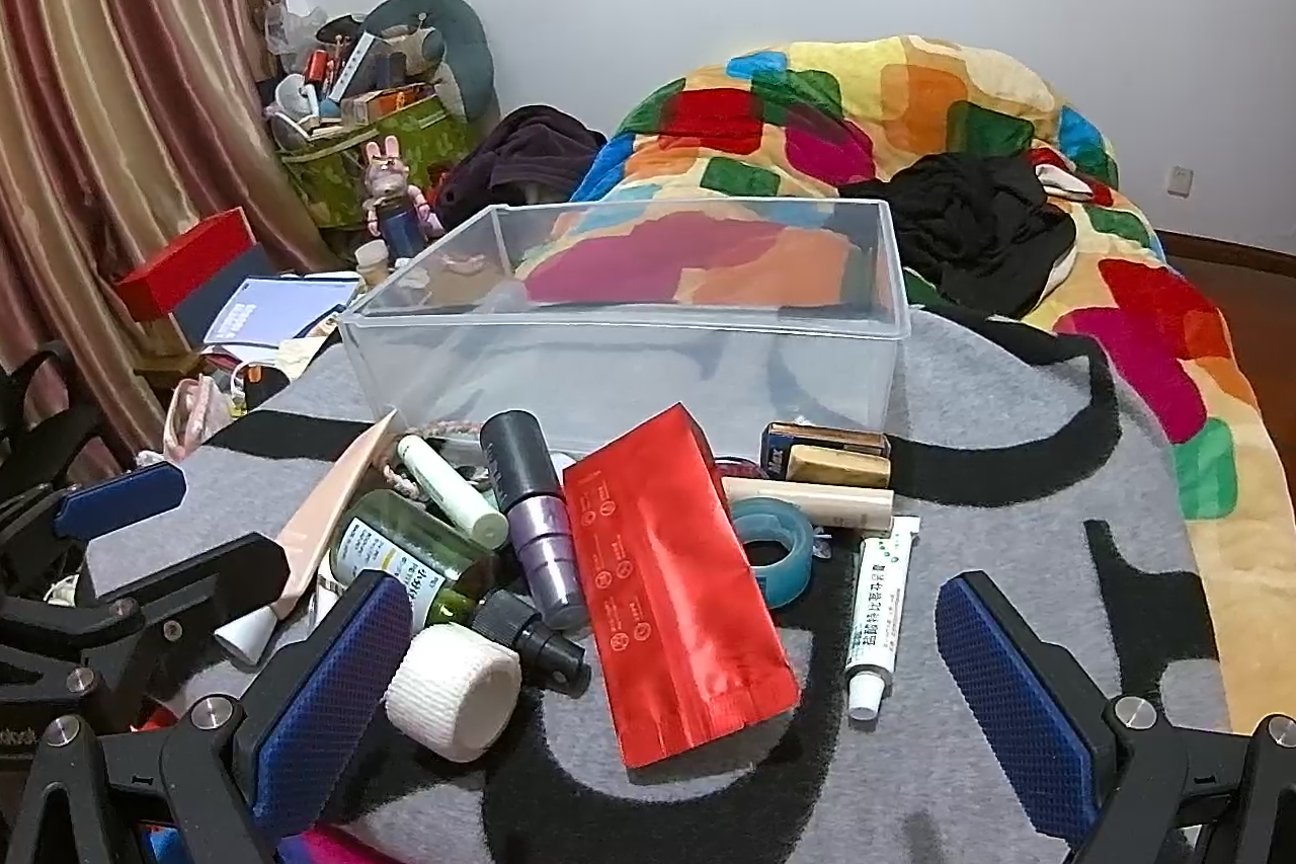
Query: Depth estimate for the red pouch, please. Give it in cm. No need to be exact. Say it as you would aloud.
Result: nineteen centimetres
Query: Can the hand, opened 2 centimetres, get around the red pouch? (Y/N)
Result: N
